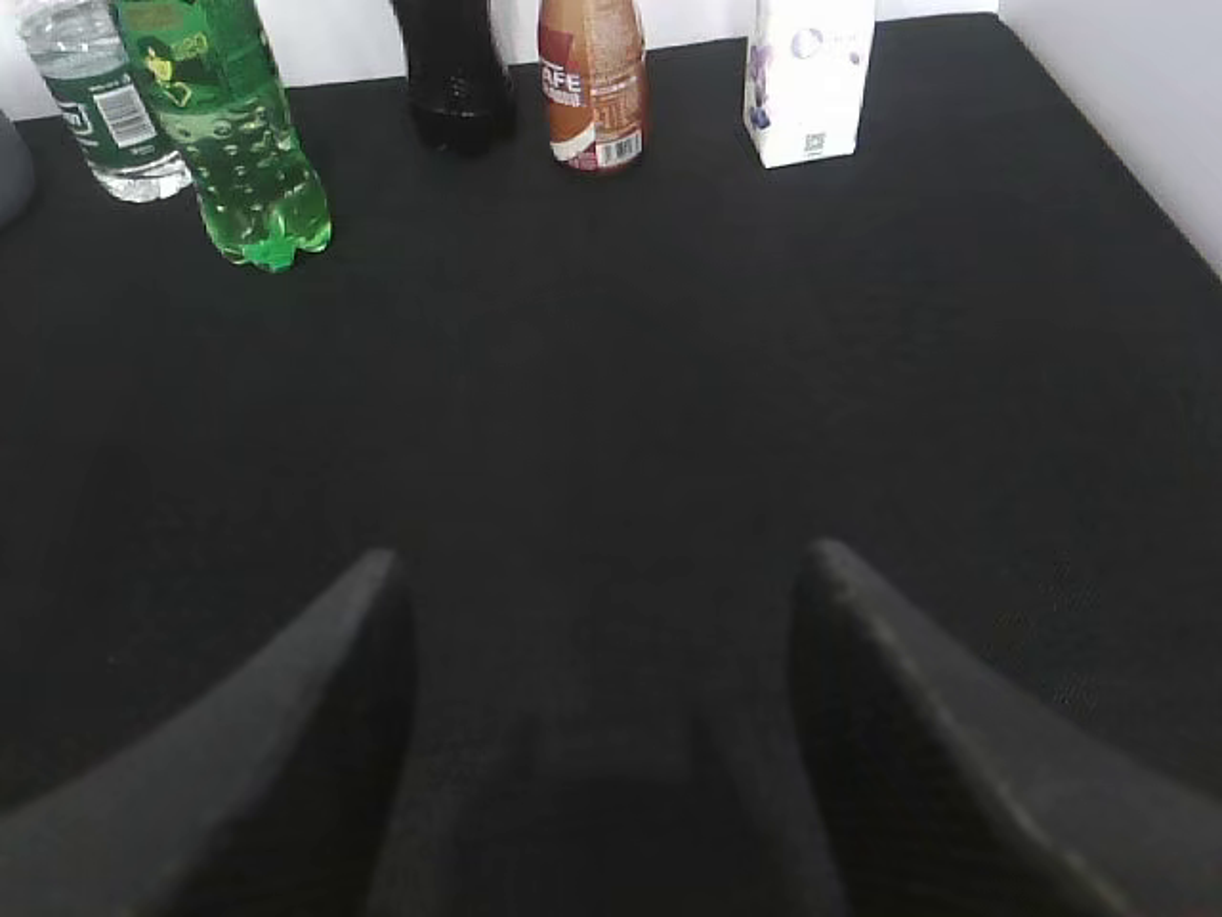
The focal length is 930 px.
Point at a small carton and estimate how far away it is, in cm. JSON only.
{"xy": [806, 79], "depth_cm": 46.0}
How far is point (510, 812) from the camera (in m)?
0.296
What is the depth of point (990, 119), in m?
0.501
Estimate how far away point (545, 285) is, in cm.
44.8
